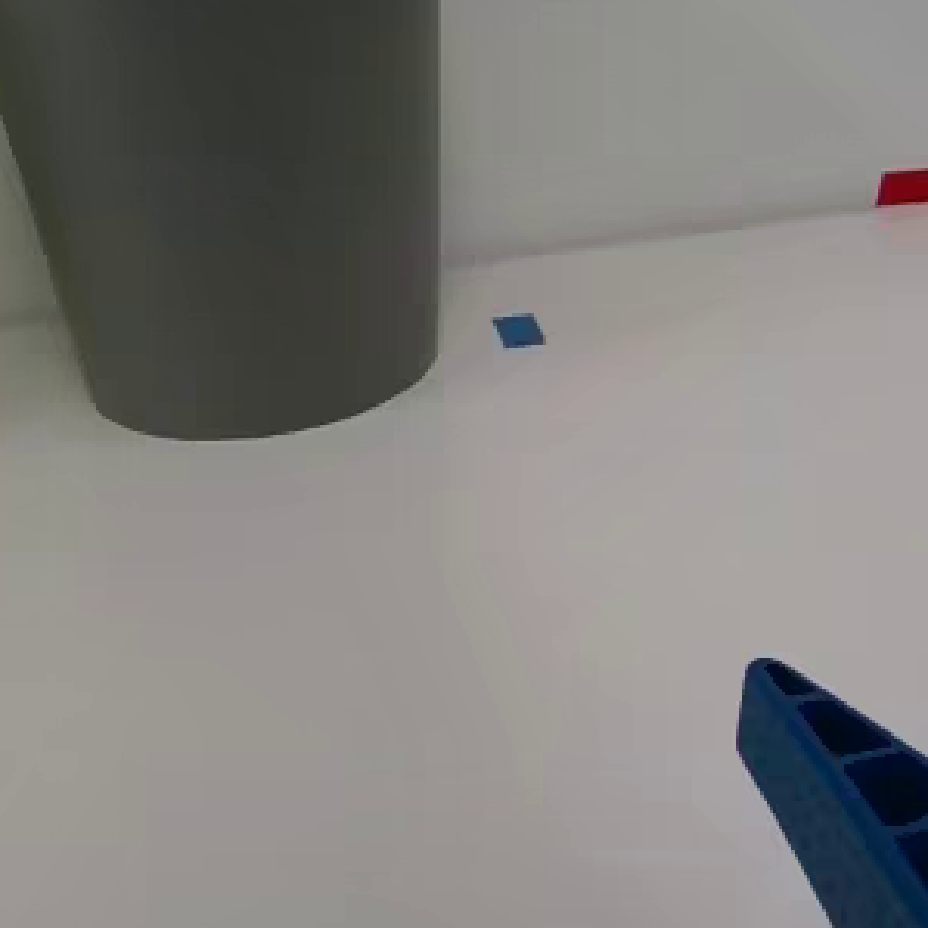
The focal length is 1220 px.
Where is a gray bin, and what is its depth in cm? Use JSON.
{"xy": [218, 94], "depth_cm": 41.9}
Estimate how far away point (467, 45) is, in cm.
61.2
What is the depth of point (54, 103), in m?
0.436
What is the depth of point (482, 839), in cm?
27.0
